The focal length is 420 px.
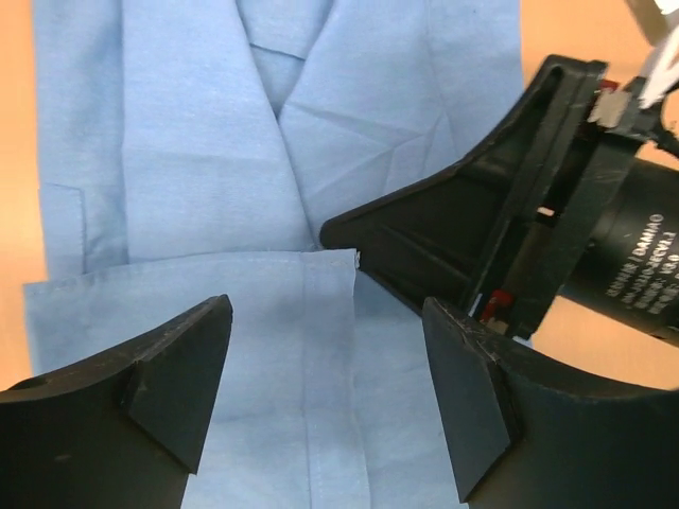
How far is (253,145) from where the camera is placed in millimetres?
216

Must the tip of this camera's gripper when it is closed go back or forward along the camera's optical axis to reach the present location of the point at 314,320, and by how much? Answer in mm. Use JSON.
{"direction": "forward", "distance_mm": 74}

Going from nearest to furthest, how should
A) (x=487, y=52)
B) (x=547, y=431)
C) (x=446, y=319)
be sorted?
(x=547, y=431), (x=446, y=319), (x=487, y=52)

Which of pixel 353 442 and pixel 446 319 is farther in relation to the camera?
pixel 353 442

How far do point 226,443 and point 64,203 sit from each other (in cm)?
15.2

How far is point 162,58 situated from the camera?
206 mm

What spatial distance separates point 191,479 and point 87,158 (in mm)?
178

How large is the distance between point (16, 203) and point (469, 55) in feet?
0.855

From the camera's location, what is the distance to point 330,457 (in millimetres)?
227

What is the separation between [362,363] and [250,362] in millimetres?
60

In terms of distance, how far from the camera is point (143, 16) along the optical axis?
0.205 m

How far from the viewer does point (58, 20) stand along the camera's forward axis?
0.204 meters

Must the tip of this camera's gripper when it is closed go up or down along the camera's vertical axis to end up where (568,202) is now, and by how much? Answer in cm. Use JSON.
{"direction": "up", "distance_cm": 3.4}

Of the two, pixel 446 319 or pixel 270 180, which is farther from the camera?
pixel 270 180

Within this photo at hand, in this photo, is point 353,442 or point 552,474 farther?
point 353,442

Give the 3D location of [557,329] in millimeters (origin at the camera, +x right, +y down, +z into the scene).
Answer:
(141, 45, 270)

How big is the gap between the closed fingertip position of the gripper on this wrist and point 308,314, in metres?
0.076

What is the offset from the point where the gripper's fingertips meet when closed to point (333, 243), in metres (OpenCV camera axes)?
(0.002, -0.024, 0.052)

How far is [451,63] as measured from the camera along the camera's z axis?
0.771ft

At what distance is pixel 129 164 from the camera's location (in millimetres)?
209

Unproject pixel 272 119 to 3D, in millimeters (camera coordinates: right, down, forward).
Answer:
(-37, -74, 217)

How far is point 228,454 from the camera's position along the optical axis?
0.221m

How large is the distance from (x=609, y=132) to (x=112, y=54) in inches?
8.79

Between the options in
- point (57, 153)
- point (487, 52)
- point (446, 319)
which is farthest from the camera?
point (487, 52)

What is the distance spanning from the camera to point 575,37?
0.262 meters

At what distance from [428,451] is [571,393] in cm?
20.4

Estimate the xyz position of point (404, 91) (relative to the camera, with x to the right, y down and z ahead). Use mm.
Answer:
(35, -94, 231)
